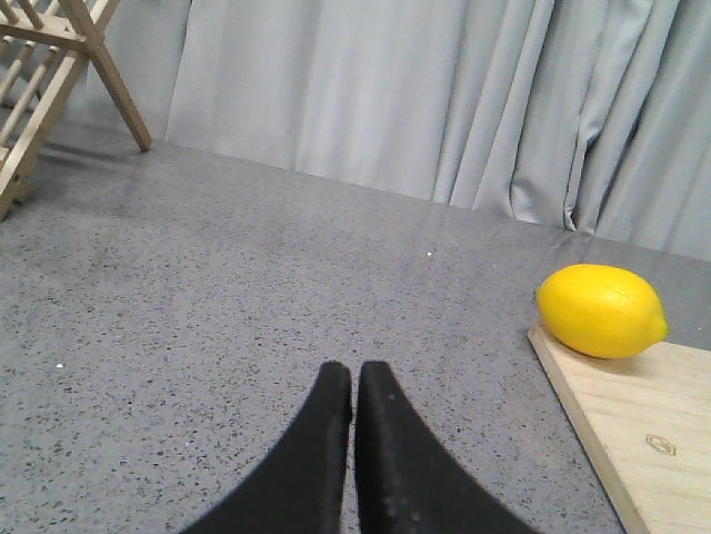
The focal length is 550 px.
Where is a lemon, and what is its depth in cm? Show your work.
Pixel: (601, 310)
Edge pixels: (602, 265), (602, 357)
Apparent span = 357 - 265 = 92 px
True span ~ 6.6 cm
Depth = focal length * true span / apparent span = 550 * 6.6 / 92 = 39.5 cm
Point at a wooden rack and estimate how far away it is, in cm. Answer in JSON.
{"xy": [68, 30], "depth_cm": 50.6}
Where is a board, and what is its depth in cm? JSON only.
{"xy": [638, 411], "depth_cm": 35.9}
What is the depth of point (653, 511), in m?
0.279
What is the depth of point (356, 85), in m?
0.743
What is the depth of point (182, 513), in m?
0.244
